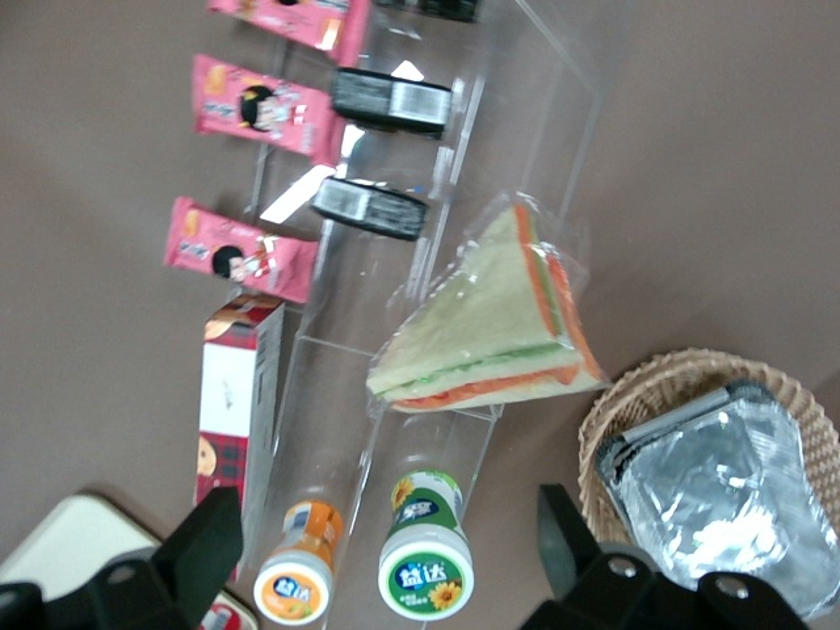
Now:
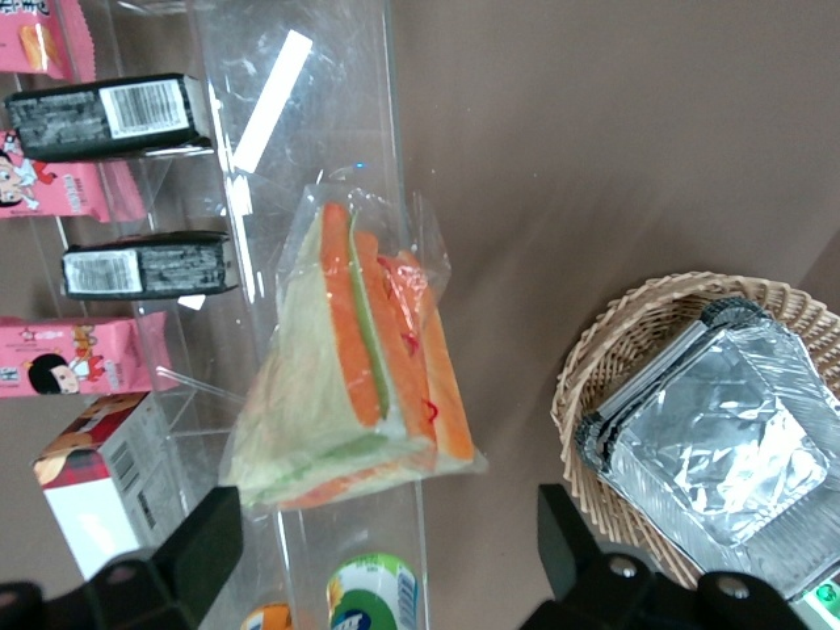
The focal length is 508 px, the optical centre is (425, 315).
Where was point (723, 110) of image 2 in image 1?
[787, 240]
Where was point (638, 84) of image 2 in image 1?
[729, 199]
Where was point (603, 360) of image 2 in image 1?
[634, 400]
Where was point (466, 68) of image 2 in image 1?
[607, 145]
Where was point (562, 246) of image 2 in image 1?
[631, 301]
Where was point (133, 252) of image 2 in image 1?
[368, 193]
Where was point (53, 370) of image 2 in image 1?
[231, 260]
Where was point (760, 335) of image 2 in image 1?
[767, 415]
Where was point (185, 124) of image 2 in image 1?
[440, 121]
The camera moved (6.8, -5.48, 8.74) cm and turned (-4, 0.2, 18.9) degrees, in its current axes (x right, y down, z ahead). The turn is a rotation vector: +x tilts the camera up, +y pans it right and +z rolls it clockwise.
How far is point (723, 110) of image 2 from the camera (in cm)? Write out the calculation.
Match in image 1: (787, 240)
Lens distortion: small
With the camera's turn undone = (787, 240) rotated by (4, -0.2, -18.9) degrees = (741, 88)
Disparity in y = 88 - 110 = -22 px
Pixels from centre = 88 - 315 = -227 px
Depth = (focal length · move down - pixels from centre · move ahead) / disparity = (508 · (-5.48) - (-227) · 8.74) / (-22) = (-2783.84 - (-1983.98)) / (-22) = -799.86 / (-22) = 36.4 cm
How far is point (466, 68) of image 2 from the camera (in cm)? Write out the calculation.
Match in image 1: (607, 145)
Lens distortion: small
With the camera's turn undone = (607, 145) rotated by (4, -0.2, -18.9) degrees = (538, 54)
Disparity in x = 538 - 466 = 72 px
Pixels from centre = 538 - 425 = 113 px
Depth = (focal length · move right - pixels from centre · move ahead) / disparity = (508 · 6.8 - 113 · 8.74) / 72 = (3454.4 - 987.62) / 72 = 2466.78 / 72 = 34.3 cm
